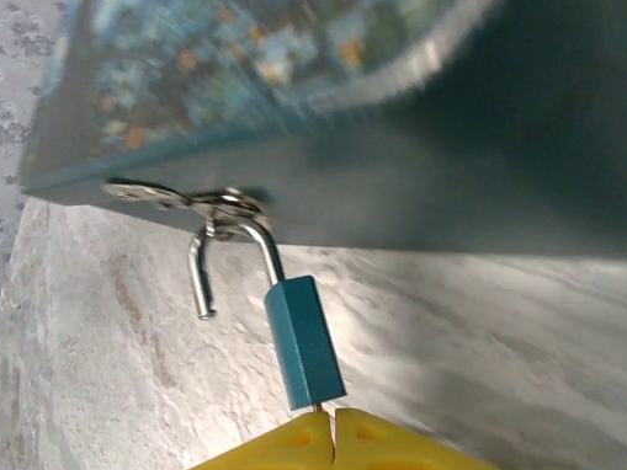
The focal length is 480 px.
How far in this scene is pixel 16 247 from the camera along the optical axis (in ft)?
1.68

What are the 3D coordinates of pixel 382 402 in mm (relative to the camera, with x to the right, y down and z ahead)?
(18, 43, 121)

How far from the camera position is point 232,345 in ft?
0.58

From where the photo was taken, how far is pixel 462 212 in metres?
0.08

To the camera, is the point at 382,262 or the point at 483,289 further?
the point at 382,262

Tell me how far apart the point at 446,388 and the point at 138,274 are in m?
0.19

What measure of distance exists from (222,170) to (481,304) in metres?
0.07

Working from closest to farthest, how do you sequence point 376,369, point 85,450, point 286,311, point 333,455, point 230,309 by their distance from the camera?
1. point 333,455
2. point 286,311
3. point 376,369
4. point 230,309
5. point 85,450

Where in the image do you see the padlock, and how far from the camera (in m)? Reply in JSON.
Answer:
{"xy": [304, 341], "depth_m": 0.091}

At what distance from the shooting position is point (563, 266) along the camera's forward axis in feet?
0.32

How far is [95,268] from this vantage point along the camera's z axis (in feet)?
1.02

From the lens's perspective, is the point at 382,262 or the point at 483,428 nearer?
the point at 483,428

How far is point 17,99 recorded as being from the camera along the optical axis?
0.59m

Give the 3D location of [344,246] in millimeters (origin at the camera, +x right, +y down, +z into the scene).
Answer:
(9, 4, 142)

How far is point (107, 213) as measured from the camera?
32.1 centimetres

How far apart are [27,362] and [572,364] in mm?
401

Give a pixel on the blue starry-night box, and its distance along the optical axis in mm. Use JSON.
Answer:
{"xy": [450, 156], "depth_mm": 57}

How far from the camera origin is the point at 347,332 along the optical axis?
13.7 centimetres

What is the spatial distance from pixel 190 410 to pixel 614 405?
0.493ft

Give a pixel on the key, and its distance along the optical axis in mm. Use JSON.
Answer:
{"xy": [315, 401], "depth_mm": 87}
